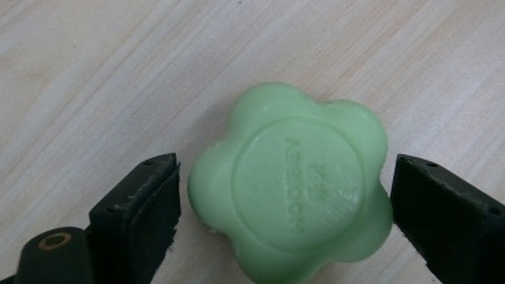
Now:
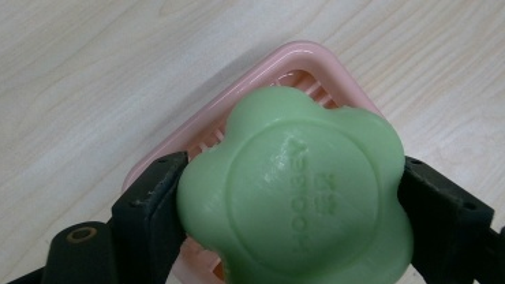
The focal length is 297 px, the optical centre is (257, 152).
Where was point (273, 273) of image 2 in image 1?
moved
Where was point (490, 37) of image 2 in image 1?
out of view
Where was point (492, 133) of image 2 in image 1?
out of view
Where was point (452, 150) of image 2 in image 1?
out of view
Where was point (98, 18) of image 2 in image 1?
out of view
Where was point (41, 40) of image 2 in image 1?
out of view
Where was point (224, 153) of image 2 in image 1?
moved
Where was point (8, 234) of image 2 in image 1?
out of view
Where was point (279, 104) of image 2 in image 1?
moved
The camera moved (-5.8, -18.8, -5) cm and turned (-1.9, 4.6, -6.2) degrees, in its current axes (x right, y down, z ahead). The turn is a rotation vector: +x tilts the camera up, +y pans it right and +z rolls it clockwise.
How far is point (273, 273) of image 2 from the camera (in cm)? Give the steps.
Same point in image 1: it moved, so can't triangulate
Estimated depth ≈ 7.5 cm
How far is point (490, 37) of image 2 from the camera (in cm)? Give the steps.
Same point in image 1: out of view, so can't triangulate
Estimated depth ≈ 18.5 cm
